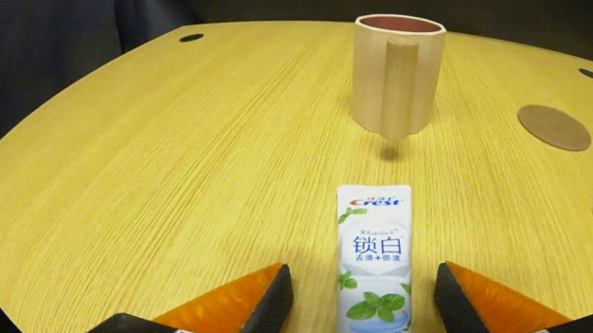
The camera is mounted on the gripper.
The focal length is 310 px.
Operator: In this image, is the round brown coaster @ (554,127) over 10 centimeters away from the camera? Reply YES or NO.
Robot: YES
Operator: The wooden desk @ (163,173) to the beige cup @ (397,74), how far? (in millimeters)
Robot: 193 millimeters
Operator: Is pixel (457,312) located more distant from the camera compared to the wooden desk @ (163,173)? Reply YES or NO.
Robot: NO
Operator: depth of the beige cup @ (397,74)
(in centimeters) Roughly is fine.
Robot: 17 centimeters
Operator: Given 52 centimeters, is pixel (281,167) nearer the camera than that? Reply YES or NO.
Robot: YES
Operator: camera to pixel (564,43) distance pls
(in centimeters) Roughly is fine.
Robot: 39 centimeters
